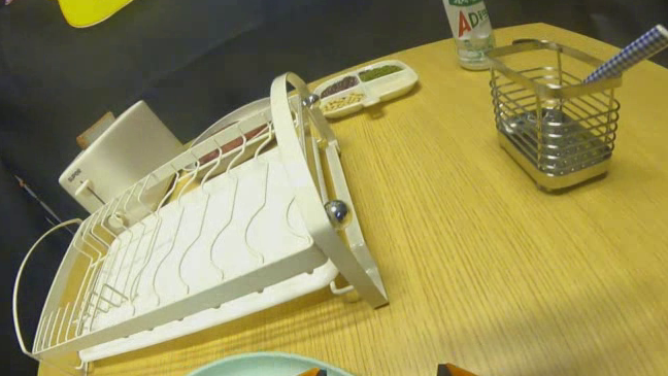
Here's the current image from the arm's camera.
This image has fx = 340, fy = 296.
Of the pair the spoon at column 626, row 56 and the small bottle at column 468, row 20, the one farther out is the small bottle.
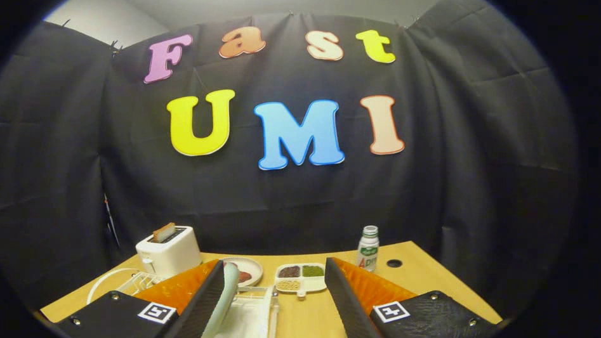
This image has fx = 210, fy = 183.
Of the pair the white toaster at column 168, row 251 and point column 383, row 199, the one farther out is point column 383, row 199.
